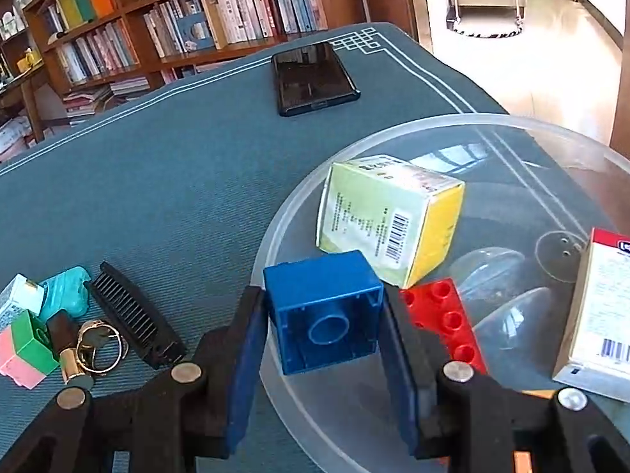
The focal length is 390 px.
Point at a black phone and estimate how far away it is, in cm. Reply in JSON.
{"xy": [312, 77], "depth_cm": 39.3}
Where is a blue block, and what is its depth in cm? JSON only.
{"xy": [321, 310], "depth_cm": 10.7}
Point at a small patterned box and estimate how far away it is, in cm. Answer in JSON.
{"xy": [14, 302], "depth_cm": 19.6}
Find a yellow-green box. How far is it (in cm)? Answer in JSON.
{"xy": [384, 218], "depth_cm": 16.2}
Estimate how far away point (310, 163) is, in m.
0.290
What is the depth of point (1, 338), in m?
0.186
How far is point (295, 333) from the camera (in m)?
0.109
